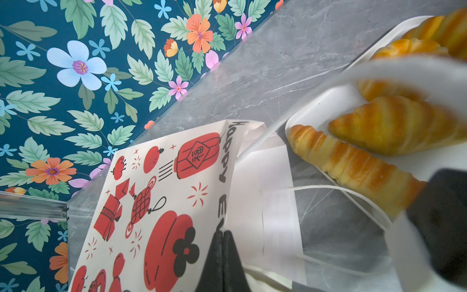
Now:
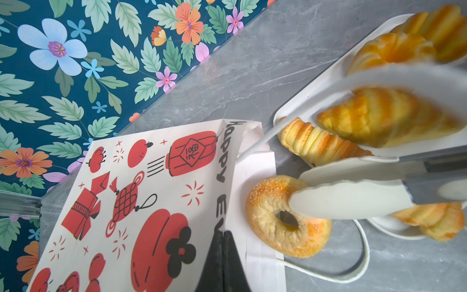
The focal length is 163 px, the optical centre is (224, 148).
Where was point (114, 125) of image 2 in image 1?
[131, 133]
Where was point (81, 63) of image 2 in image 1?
[101, 78]
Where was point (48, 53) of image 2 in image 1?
[73, 71]
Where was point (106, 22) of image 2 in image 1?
[123, 39]
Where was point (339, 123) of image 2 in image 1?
[351, 132]
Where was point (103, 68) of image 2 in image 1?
[120, 82]
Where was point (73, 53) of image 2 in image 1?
[94, 70]
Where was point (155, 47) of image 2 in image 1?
[168, 58]
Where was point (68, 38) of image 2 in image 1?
[90, 56]
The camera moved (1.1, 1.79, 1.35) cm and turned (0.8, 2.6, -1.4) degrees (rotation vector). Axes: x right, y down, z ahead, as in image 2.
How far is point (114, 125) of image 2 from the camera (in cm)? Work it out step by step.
Same point in image 1: (131, 133)
Lens distortion: small
Corrected for the turn = (131, 133) rotated by (-0.8, -2.6, 1.4) degrees = (121, 132)
Parallax in x = 121 - 114 = 7 px, too small to triangulate
Depth by eye ≈ 43.9 cm
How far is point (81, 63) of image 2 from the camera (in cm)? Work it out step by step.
Same point in image 1: (101, 78)
Lens distortion: small, but non-square pixels can throw off triangulation
Depth by eye ≈ 33.2 cm
